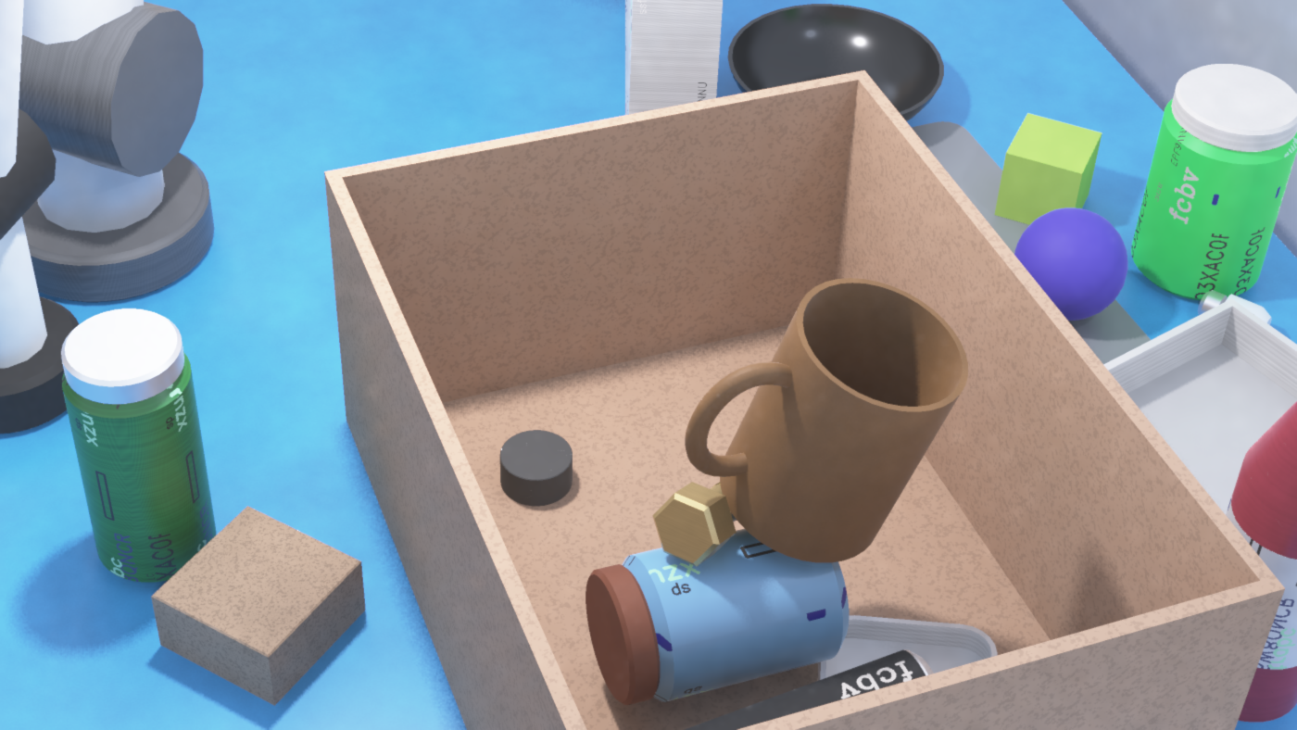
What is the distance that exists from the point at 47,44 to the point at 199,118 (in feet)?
0.760

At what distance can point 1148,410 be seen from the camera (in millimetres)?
1154

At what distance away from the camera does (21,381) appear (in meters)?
1.095

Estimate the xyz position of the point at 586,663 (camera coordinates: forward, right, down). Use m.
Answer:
(1.001, -0.030, 0.147)

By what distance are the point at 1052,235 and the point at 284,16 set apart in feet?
1.921

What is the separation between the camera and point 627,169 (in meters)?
1.078

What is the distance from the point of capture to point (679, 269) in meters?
1.139

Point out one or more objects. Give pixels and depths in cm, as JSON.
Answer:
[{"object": "mug", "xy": [826, 434], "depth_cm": 88.1}]

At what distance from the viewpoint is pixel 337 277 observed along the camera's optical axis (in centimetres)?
105.0

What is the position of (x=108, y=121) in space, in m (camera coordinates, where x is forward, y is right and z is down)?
(1.112, -0.296, -0.133)

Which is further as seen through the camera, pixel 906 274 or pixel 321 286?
pixel 321 286

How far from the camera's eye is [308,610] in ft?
3.205

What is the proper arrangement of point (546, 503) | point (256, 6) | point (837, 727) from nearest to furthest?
point (837, 727) → point (546, 503) → point (256, 6)

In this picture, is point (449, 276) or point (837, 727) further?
point (449, 276)

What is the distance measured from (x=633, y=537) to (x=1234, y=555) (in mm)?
336

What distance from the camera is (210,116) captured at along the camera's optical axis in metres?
1.347

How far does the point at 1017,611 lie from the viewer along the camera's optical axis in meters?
1.036

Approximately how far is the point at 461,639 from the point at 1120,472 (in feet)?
1.016
